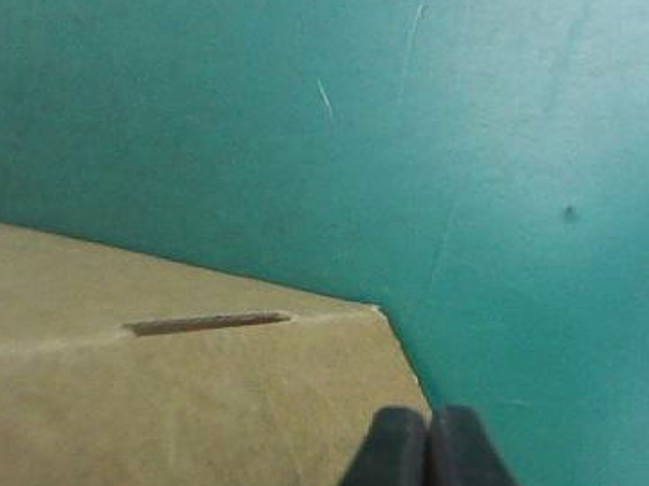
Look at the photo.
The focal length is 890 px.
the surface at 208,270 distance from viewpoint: 11 in
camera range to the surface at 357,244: 10 in
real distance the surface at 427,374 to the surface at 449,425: 6 in
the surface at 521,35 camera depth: 9 in
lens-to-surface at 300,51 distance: 10 in
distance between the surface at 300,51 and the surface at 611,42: 3 in
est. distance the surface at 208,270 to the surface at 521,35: 4 in
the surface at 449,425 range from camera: 4 in
